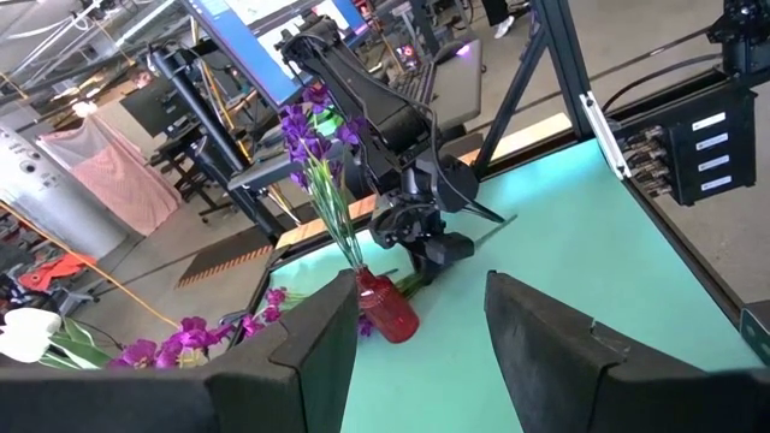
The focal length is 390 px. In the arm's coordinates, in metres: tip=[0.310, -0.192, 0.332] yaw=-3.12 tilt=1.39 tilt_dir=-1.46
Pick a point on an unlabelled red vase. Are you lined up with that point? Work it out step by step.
Unlabelled red vase: pixel (389, 310)
Where the gripper would land if lowered vertically: below the picture
Offset right in the picture ≈ -0.142 m
Offset up in the picture ≈ 0.307 m
Picture right, in the arm's axes = (cos(yaw), sin(yaw)) = (cos(-3.12), sin(-3.12)) = (-1.000, -0.022)
Picture up, in the arm's axes = (-sin(yaw), cos(yaw)) = (0.022, -1.000)
Move = offset right × picture right + offset up × picture up = -0.142 × (-1.000, -0.022) + 0.307 × (0.022, -1.000) = (0.149, -0.304) m
Goal = tip + move = (0.310, -0.192) + (0.149, -0.304) = (0.459, -0.496) m
Length of the move = √(0.149² + (-0.304)²) = 0.339 m
Lined up (within 0.02 m)? 0.339 ≥ 0.02, so no
